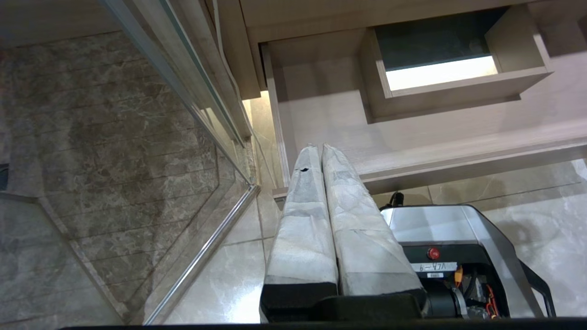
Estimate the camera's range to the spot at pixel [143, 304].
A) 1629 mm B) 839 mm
B) 839 mm
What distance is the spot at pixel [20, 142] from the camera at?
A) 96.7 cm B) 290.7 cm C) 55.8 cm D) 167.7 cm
A) 96.7 cm
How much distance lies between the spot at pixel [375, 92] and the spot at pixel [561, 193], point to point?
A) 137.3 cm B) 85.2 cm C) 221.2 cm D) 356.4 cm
B) 85.2 cm
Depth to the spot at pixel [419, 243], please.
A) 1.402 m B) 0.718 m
B) 0.718 m
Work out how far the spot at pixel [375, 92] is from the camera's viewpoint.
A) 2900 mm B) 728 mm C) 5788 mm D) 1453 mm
B) 728 mm
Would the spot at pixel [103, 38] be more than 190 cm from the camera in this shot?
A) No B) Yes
A) No
